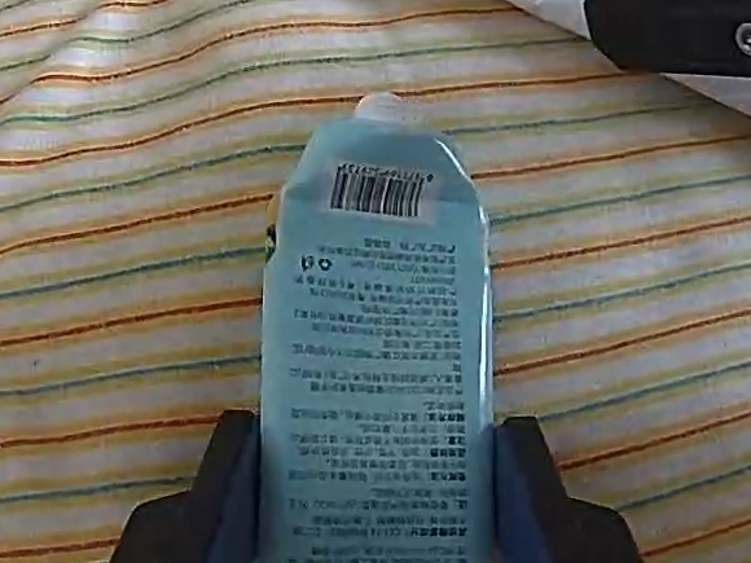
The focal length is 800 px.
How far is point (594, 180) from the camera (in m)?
0.146
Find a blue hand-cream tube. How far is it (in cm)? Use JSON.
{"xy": [376, 403], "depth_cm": 11.5}
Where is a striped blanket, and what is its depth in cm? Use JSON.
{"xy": [58, 144], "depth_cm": 14.7}
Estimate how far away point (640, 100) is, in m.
0.155
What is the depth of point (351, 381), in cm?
11.6
